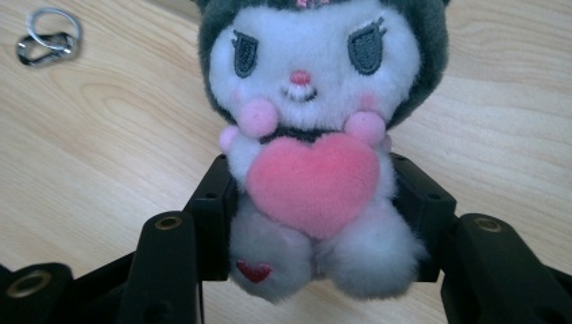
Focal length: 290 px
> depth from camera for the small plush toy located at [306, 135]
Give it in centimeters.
7.8 cm
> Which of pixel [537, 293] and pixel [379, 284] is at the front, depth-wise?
pixel [537, 293]
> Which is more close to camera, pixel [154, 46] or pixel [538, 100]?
pixel [538, 100]
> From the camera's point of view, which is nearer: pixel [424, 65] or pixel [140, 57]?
pixel [424, 65]
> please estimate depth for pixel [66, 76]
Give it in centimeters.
21.5 cm
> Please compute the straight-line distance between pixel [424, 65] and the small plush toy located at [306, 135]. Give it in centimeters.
3.6 cm
